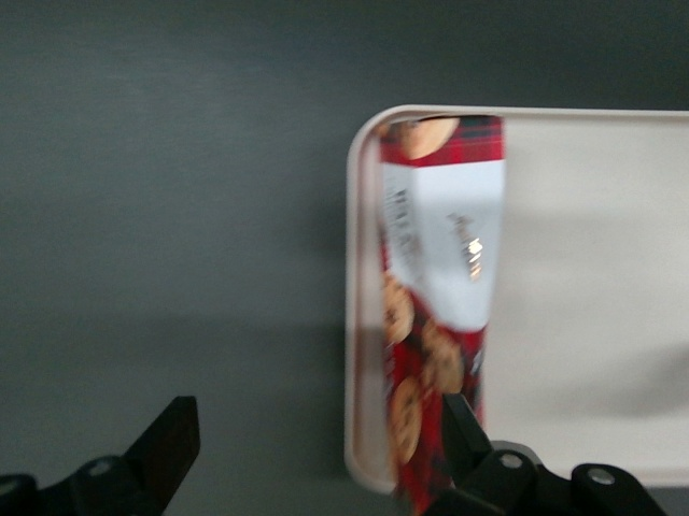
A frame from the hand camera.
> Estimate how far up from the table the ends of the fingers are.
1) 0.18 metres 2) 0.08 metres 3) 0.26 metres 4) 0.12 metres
4)
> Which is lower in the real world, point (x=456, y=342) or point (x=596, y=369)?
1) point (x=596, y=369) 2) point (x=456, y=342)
1)
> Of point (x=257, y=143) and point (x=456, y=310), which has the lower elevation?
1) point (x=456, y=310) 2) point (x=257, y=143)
2)
